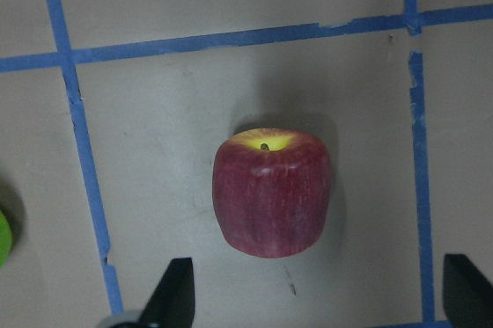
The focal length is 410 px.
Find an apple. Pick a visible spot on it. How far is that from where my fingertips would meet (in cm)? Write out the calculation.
Where the fingertips would meet: at (315, 264), depth: about 16.0 cm
Apple: at (270, 189), depth: about 22.6 cm
Forward = object depth - fingertip depth = 22.6 - 16.0 = 6.6 cm
Right of the fingertips: about -2.0 cm
Down from the fingertips: about -1.8 cm
Distance = sqrt(forward^2 + right^2 + down^2) = sqrt(6.6^2 + (-2.0)^2 + (-1.8)^2) = 7.1 cm
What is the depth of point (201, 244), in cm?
31.2
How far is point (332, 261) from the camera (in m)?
0.315
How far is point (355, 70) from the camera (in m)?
0.285
